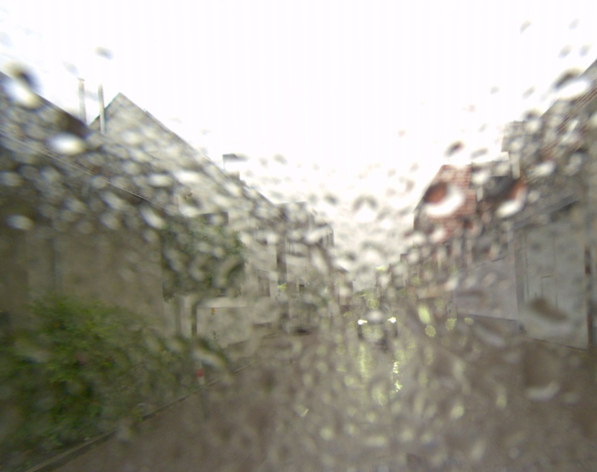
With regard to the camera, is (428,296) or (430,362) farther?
(428,296)

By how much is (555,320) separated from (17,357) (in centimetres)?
1126

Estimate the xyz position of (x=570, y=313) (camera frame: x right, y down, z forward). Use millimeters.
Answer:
(6870, 1852, 9408)

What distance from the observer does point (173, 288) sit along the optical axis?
413 inches

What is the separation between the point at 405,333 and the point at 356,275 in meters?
38.4

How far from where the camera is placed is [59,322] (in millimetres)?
5560

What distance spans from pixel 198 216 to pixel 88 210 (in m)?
14.6

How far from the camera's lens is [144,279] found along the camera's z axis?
9107 mm

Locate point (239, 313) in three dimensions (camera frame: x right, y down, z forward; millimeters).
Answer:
(-2370, 3427, 18785)

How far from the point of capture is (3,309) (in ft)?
20.5

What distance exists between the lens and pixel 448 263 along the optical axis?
22357 mm

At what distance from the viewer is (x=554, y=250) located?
10367 mm

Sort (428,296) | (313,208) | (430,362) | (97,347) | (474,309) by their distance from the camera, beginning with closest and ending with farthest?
(97,347) < (430,362) < (474,309) < (428,296) < (313,208)

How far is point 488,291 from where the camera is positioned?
1536 cm

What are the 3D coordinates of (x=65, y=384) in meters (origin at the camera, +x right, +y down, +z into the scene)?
(-2.55, 1.71, 5.17)

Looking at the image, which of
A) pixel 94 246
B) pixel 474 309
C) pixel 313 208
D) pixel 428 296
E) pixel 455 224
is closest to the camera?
pixel 94 246

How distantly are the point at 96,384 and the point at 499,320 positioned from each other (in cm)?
1317

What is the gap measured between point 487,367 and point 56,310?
7.69 m

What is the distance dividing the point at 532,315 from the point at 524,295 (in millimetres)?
789

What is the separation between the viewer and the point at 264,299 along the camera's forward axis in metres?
22.6

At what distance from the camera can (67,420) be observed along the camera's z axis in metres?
5.13

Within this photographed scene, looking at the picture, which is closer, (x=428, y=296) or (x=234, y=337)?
(x=234, y=337)

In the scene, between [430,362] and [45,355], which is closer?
[45,355]
